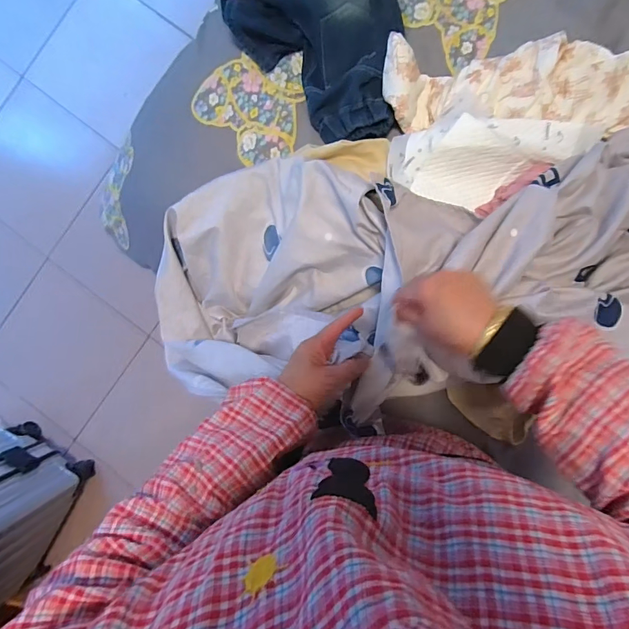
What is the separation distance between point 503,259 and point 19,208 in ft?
4.66

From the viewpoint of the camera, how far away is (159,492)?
0.35 meters

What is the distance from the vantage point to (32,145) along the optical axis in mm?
1295

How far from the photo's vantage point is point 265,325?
665 mm

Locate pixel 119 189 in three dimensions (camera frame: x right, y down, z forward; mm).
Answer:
(-385, -256, 856)

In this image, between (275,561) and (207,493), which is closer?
(275,561)

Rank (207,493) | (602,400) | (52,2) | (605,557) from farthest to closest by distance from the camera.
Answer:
(52,2)
(207,493)
(602,400)
(605,557)

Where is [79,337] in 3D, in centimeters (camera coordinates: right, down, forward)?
(-75.4, 6.8, 143.2)

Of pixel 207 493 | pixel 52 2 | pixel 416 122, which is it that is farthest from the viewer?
pixel 52 2

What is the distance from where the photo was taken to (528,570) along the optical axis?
196 mm

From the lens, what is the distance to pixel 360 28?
2.089 ft

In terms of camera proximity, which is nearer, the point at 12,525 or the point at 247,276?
the point at 247,276

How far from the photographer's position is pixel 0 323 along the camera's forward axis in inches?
54.33

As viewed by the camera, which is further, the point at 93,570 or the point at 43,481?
the point at 43,481

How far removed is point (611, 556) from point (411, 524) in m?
0.10

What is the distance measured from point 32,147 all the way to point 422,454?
4.889 feet

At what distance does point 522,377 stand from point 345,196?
0.36 m

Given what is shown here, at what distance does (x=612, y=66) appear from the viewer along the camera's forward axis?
561 millimetres

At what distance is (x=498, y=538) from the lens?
21.2 cm

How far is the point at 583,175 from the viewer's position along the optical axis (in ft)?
1.75

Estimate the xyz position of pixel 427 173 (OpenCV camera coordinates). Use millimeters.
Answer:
(187, -231, 637)

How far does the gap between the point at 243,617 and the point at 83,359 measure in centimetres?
143.8

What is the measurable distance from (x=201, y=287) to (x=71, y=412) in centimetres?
97.7
